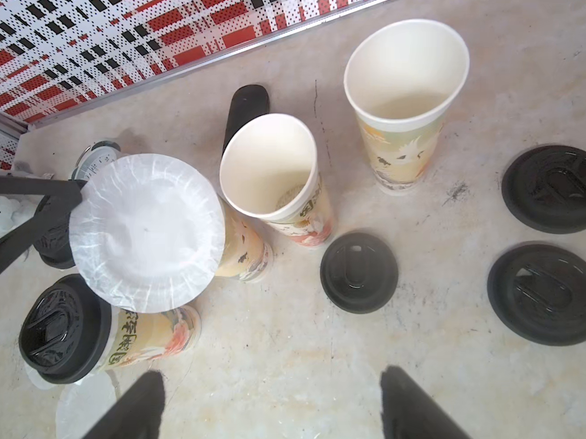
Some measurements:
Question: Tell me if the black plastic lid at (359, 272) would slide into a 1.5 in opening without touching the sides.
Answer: No

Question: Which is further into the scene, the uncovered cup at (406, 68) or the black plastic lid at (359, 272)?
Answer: The black plastic lid, it's more distant.

